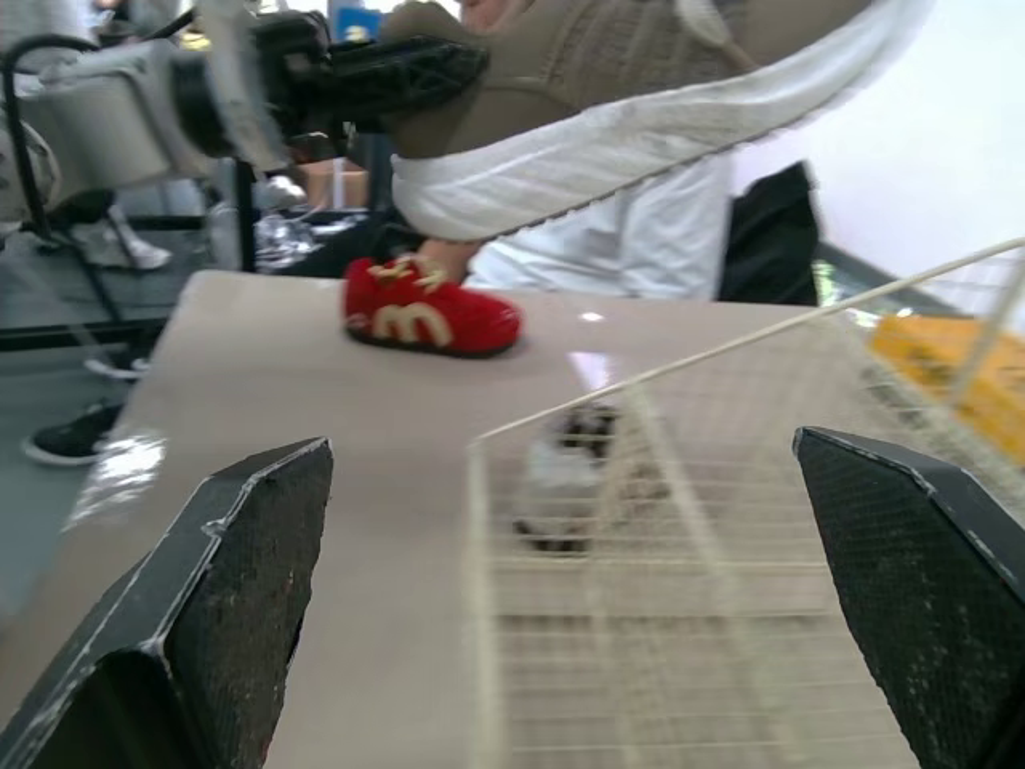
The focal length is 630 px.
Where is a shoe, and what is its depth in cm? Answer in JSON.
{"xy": [404, 305], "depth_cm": 51.8}
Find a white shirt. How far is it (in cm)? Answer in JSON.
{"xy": [649, 241], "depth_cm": 85.4}
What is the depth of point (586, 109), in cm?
28.3
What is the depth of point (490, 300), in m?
0.533
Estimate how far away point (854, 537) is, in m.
0.085
